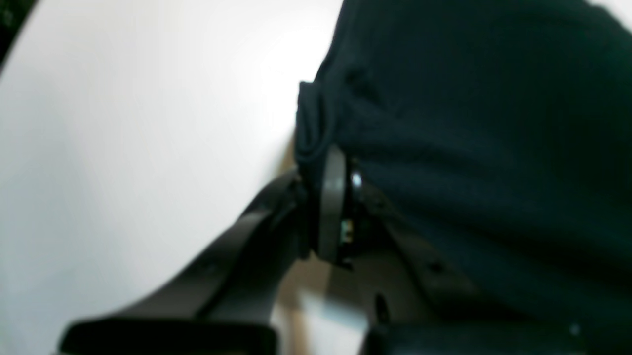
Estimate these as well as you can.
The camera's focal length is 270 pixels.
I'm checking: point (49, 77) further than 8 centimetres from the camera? Yes
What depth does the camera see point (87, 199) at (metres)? 0.188 metres
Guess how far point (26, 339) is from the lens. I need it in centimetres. 17.7 centimetres
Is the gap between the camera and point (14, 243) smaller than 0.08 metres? No
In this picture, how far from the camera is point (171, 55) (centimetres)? 20.0 centimetres
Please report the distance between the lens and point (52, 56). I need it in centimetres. 19.1 centimetres
